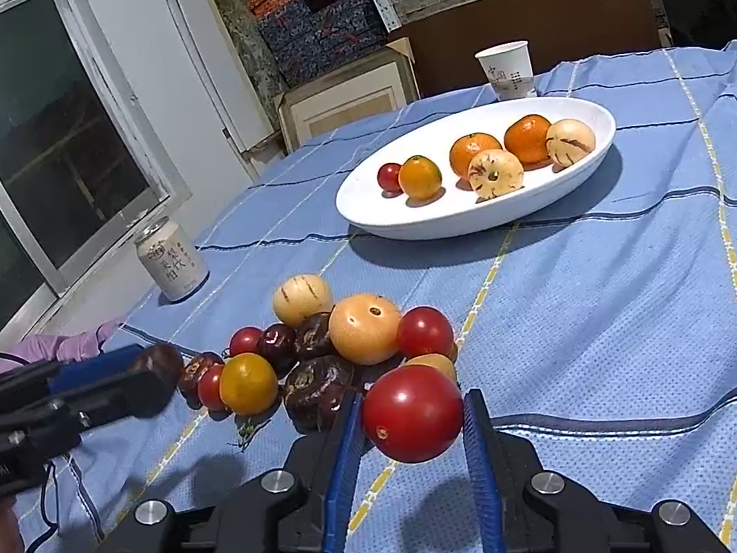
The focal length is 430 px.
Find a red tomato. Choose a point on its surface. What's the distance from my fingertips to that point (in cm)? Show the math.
Where the fingertips would meet: at (418, 412), depth ≈ 12.9 cm
Red tomato: at (413, 414), depth ≈ 10.9 cm
Ahead = object depth - fingertip depth = 10.9 - 12.9 = -2.0 cm
Right of the fingertips ≈ -0.1 cm
Down from the fingertips ≈ -0.5 cm
Straight-line distance = √(ahead² + right² + down²) = √((-2.0)² + (-0.1)² + (-0.5)²) = 2.1 cm
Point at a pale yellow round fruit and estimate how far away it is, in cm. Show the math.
Location: (305, 295)
Opposite edges: (274, 311), (327, 285)
Span in pixels = √((327 - 274)² + (311 - 285)²) = 59 px
Physical span ≈ 4.0 cm
Distance = focal length · physical span / span in pixels = 430 · 4.0 / 59 = 29.2 cm
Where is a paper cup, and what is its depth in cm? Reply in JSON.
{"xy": [505, 64], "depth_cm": 48.0}
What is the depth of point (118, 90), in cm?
113.1
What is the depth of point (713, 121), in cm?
27.7
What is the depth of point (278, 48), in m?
1.57
